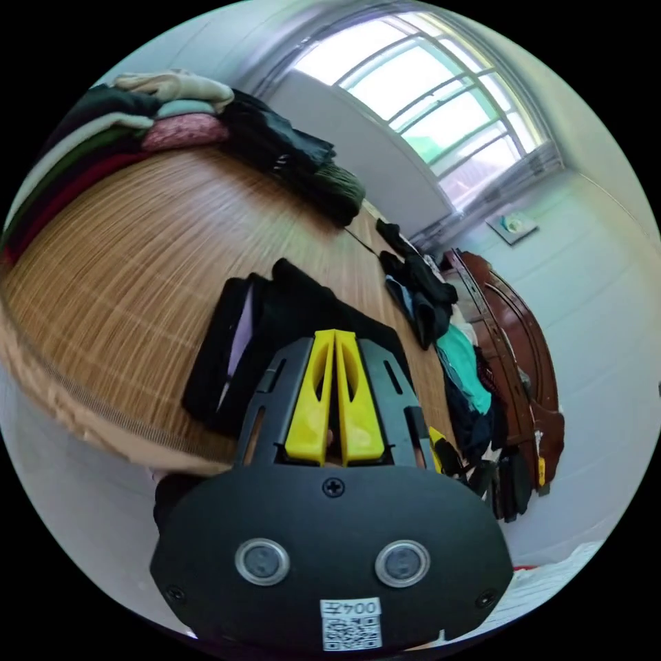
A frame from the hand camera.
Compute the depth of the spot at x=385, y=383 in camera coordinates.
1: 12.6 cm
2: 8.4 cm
2: 8.4 cm
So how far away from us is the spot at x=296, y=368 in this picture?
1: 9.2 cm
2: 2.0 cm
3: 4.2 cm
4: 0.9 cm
1: 9.2 cm
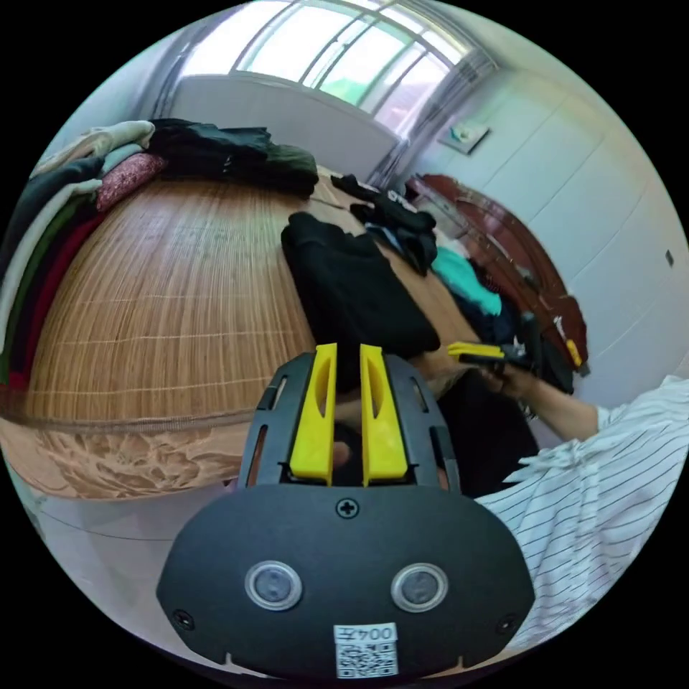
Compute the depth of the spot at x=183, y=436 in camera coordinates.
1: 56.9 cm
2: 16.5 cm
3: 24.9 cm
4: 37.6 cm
2: 16.5 cm
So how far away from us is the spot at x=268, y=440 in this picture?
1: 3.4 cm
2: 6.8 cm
2: 6.8 cm
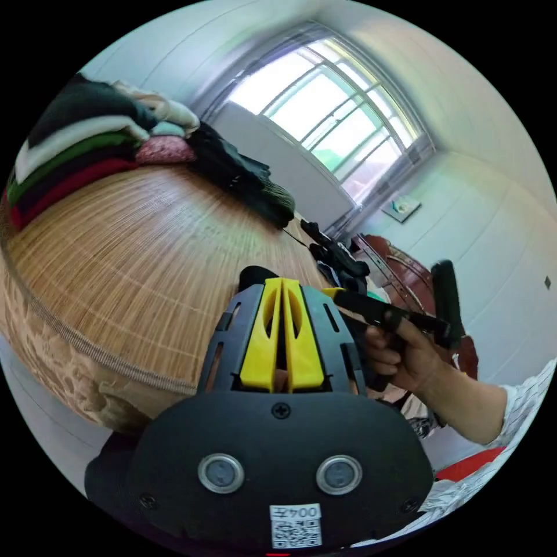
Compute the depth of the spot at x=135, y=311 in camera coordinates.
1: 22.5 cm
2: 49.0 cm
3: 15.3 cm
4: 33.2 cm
3: 15.3 cm
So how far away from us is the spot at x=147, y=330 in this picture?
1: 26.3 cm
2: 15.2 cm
2: 15.2 cm
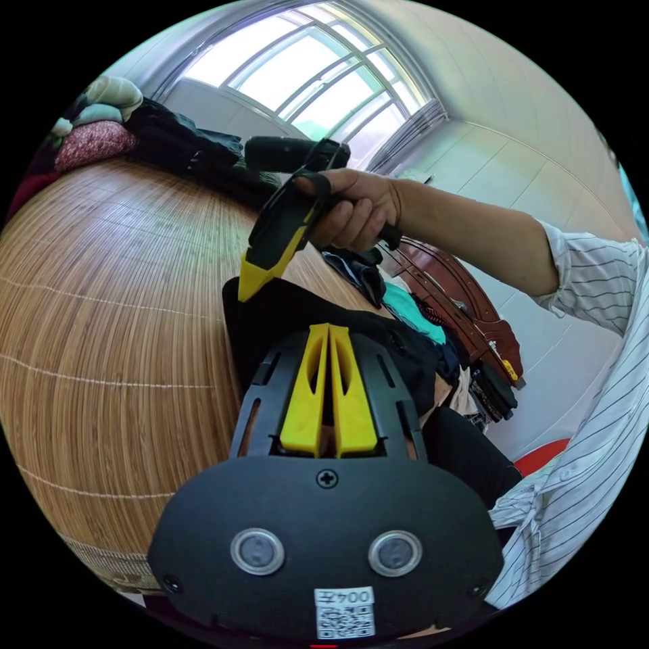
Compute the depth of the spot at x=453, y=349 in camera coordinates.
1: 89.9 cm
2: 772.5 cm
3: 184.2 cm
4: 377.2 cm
1: 89.9 cm
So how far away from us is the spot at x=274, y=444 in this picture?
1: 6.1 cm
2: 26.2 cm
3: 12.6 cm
1: 6.1 cm
